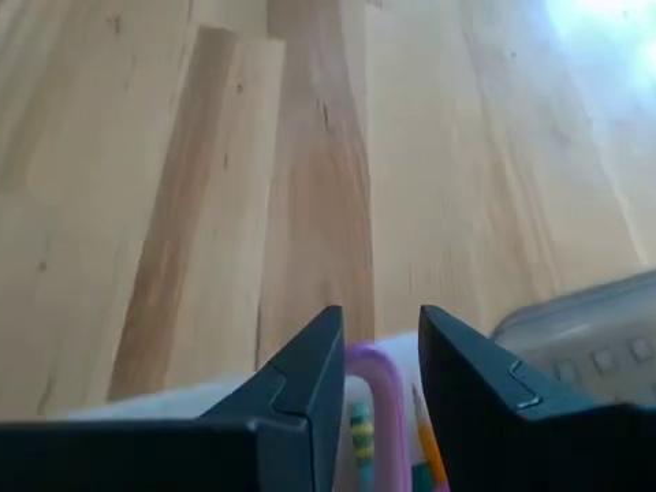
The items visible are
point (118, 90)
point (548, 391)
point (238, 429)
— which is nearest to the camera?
point (238, 429)

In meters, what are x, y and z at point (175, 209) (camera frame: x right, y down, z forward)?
(-0.059, -0.014, 0.173)

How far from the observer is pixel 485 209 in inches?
8.06

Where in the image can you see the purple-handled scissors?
[372, 372]

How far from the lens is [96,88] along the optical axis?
0.639 ft

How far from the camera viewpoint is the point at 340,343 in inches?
3.47

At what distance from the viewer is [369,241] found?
0.18 metres

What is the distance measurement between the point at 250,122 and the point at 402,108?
0.257 ft

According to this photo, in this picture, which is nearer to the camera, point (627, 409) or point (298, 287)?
point (627, 409)

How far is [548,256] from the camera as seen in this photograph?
19.9cm

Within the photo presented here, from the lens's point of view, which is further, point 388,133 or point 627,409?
point 388,133

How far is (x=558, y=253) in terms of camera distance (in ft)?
0.66

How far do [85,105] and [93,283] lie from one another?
8.4 cm

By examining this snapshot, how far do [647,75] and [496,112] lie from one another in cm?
13.7

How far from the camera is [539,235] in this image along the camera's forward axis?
20.4 cm

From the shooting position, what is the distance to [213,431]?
35 millimetres

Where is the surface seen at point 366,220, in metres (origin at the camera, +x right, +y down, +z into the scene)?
(0.017, -0.011, 0.188)

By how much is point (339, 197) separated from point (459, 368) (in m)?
0.12
